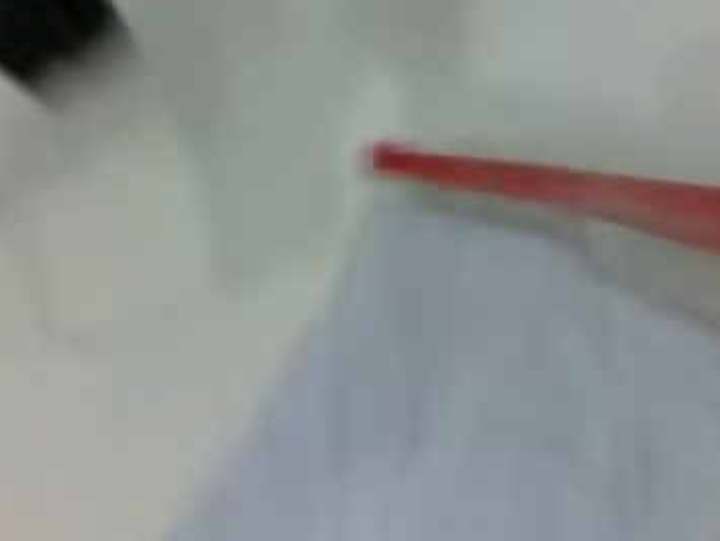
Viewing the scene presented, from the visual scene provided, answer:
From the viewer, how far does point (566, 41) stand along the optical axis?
15.83 inches

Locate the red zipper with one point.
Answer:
(700, 213)

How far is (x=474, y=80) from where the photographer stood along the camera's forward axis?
0.413 metres

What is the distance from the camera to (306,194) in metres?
0.423

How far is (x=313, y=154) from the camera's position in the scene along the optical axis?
43.3 cm
